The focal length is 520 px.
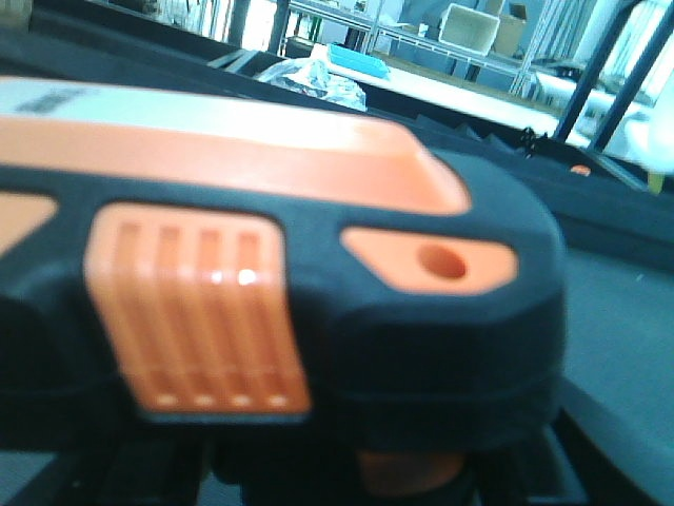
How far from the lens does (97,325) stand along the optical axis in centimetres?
5.6

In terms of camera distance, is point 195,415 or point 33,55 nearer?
point 195,415

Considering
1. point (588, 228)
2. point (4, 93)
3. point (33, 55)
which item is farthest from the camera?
point (588, 228)

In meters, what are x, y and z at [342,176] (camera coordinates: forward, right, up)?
(0.071, 0.001, 0.008)

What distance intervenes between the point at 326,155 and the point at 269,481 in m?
0.057

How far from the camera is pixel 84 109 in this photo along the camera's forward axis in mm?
80

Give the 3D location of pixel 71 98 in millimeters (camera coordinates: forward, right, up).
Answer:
(84, -42, 22)

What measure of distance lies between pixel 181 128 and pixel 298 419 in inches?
1.75

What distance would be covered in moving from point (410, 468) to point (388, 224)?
3.9 centimetres

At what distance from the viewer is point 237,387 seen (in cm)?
6.2

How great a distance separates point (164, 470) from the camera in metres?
0.087

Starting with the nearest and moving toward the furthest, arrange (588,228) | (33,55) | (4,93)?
(4,93)
(33,55)
(588,228)

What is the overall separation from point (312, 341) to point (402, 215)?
2.0 cm

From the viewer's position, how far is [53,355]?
0.185 feet

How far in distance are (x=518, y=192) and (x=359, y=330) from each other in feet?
0.112

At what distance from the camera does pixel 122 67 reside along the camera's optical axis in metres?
0.620

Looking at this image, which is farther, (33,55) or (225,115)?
(33,55)

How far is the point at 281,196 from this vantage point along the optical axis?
6.4 centimetres

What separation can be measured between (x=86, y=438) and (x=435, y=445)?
42mm

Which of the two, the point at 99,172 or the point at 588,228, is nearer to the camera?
the point at 99,172

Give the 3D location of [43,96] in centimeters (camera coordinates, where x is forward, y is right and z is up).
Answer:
(8.3, -4.6, 2.2)

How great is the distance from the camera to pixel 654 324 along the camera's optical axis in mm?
578

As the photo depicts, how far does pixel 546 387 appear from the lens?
0.063 metres
